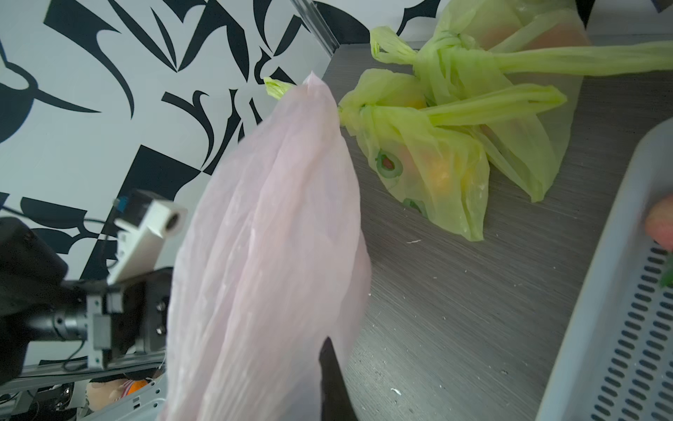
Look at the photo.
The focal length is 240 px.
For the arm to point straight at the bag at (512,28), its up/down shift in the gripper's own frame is 5.7 inches up.
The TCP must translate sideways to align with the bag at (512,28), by 8.6 inches right.
